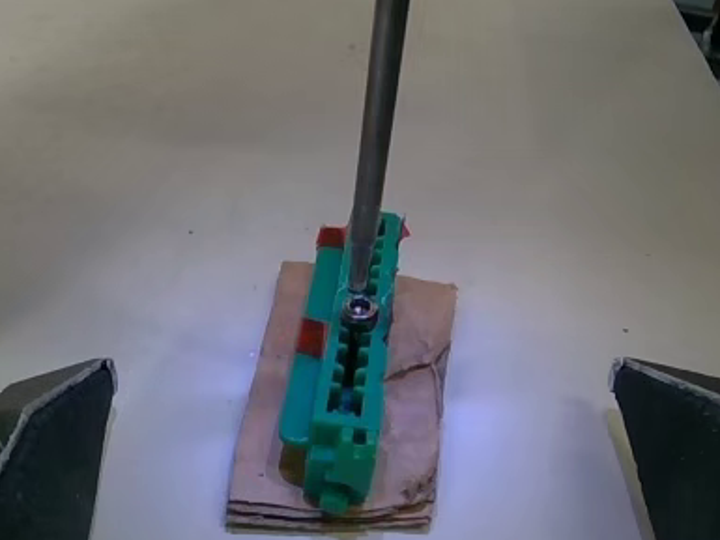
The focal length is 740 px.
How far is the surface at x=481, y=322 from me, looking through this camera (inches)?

4.7 in

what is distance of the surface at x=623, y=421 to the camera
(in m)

0.099 m

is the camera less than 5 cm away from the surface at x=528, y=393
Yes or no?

No

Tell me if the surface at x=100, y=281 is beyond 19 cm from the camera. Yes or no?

No

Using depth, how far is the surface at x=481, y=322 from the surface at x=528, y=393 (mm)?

15 mm

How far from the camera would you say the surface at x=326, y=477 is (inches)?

3.3 in

